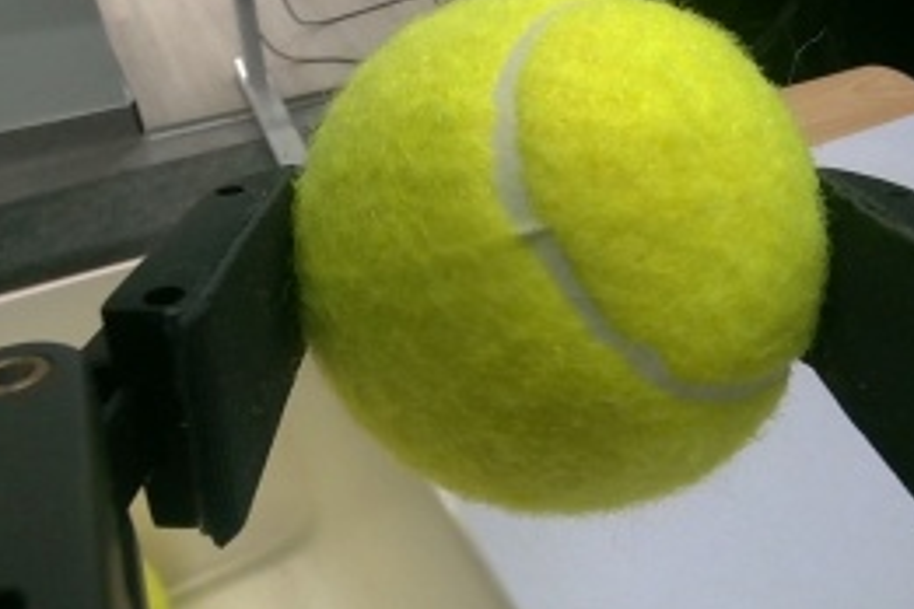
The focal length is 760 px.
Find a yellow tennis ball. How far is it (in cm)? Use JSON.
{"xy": [562, 260], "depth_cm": 8.1}
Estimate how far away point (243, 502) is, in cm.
8.6
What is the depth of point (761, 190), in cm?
8.6
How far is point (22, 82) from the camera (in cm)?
149.2
